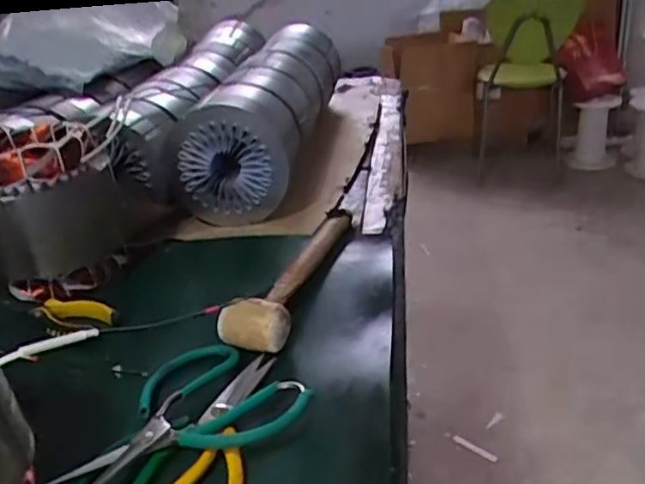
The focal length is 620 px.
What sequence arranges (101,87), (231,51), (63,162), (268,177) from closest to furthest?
(63,162)
(268,177)
(101,87)
(231,51)

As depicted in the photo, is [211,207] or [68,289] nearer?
[68,289]

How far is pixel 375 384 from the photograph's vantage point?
495 mm

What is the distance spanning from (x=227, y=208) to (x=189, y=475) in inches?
16.74

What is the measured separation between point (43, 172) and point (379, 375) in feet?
1.277

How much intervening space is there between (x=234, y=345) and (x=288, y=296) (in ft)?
0.252

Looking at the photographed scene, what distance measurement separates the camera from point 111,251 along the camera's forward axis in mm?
714

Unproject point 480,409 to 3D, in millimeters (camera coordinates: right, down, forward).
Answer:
(394, 418, 1543)

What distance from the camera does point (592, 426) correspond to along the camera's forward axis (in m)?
1.419

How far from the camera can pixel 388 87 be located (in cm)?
137.6

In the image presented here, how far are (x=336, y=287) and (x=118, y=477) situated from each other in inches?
10.95

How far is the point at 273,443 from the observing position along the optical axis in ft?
1.419

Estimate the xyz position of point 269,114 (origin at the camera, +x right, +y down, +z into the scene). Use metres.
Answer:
(-0.064, -0.155, 0.751)

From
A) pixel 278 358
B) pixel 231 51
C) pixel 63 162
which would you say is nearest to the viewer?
pixel 278 358

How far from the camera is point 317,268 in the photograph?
2.109ft

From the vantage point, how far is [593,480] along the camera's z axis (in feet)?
4.387

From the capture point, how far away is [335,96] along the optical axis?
54.39 inches

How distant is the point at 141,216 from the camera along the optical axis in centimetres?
81.6

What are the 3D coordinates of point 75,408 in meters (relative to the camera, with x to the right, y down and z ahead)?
(-0.204, 0.138, 0.511)

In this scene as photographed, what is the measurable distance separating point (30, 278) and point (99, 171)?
0.444ft

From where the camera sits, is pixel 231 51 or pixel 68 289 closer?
pixel 68 289

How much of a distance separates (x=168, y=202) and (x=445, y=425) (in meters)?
1.020
